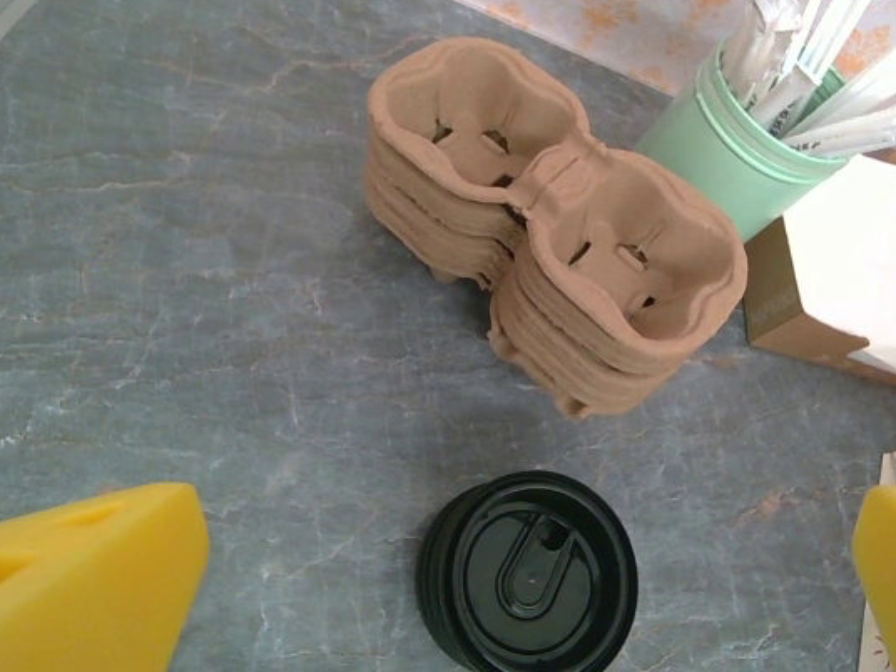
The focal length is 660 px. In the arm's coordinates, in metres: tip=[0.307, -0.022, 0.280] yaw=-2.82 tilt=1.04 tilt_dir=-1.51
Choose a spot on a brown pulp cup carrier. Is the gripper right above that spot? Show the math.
Brown pulp cup carrier: pixel (626, 278)
Spot straight below the gripper: (308, 613)
Offset right in the image ≈ 0.134 m
Offset up in the image ≈ 0.165 m
Image right, in the arm's axes = (cos(yaw), sin(yaw)) = (cos(-2.82), sin(-2.82)) = (-0.949, -0.316)
Image up, in the arm's axes = (-sin(yaw), cos(yaw)) = (0.316, -0.949)
Move = offset right * image right + offset up * image up = 0.134 * (-0.949, -0.316) + 0.165 * (0.316, -0.949) = (-0.075, -0.199) m
Target = tip + move = (0.307, -0.022) + (-0.075, -0.199) = (0.232, -0.221) m
Distance to move = sqrt((-0.075)^2 + (-0.199)^2) = 0.213 m
Lined up (within 0.02 m)? 0.213 >= 0.02, so no
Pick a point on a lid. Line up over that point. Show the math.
Lid: pixel (545, 564)
Spot straight below the gripper: (308, 613)
Offset right in the image ≈ 0.096 m
Offset up in the image ≈ 0.020 m
Image right, in the arm's axes = (cos(yaw), sin(yaw)) = (cos(-2.82), sin(-2.82)) = (-0.949, -0.316)
Image up, in the arm's axes = (-sin(yaw), cos(yaw)) = (0.316, -0.949)
Move = offset right * image right + offset up * image up = 0.096 * (-0.949, -0.316) + 0.020 * (0.316, -0.949) = (-0.085, -0.049) m
Target = tip + move = (0.307, -0.022) + (-0.085, -0.049) = (0.222, -0.071) m
Distance to move = sqrt((-0.085)^2 + (-0.049)^2) = 0.098 m
Already lined up (within 0.02 m)? 0.098 >= 0.02, so no
